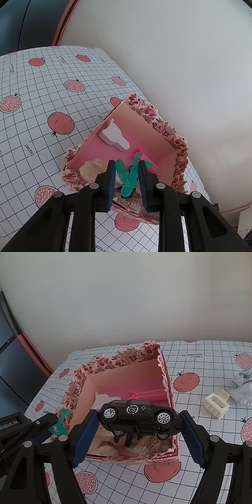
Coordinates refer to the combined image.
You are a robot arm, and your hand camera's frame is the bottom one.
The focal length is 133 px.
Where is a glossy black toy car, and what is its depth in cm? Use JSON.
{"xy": [139, 418], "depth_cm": 9.0}
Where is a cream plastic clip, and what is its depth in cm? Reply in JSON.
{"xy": [217, 404], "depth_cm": 23.1}
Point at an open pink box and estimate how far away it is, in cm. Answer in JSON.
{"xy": [126, 374], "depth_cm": 35.6}
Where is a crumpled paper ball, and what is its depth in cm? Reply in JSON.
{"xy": [248, 387], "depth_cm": 19.6}
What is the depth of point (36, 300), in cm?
55.3
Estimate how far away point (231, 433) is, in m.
0.197
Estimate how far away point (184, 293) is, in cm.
37.5
